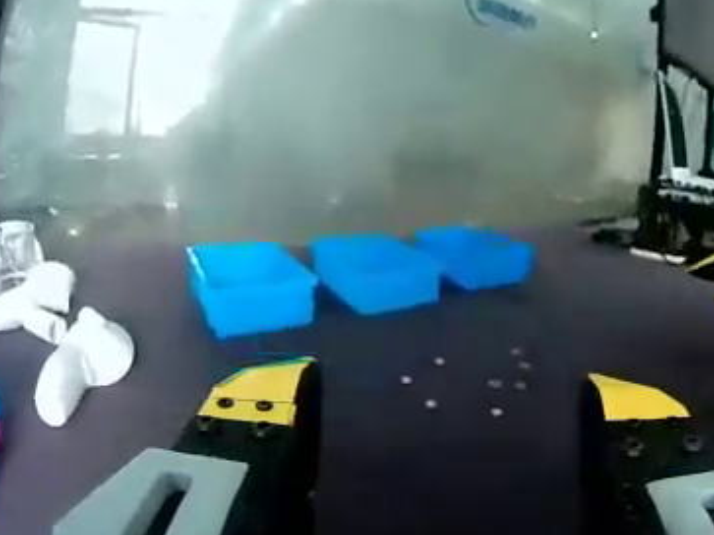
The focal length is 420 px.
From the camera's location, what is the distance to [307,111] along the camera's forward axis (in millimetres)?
698

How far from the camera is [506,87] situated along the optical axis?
867mm

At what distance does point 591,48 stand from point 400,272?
1.02 meters

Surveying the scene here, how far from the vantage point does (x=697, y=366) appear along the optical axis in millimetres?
298

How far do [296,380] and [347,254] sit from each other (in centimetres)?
49.2

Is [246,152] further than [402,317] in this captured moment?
Yes

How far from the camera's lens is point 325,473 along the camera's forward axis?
243 mm

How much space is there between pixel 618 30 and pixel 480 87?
2.277 ft

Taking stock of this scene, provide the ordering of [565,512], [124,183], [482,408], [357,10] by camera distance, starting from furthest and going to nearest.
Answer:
[357,10], [124,183], [482,408], [565,512]

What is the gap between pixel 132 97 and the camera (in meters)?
0.57

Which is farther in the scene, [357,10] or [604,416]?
[357,10]

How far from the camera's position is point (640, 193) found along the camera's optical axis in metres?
0.71

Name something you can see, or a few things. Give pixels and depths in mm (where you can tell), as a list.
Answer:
- frosted glass wall (329,73)
- glass cup (8,252)
- dark table (408,486): 229 mm

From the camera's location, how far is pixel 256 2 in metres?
0.59

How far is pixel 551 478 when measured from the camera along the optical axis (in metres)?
0.22

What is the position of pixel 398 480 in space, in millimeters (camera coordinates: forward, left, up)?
(235, -18, -133)

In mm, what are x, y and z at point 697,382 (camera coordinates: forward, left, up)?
(275, -291, -122)

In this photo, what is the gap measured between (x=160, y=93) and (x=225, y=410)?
643 millimetres
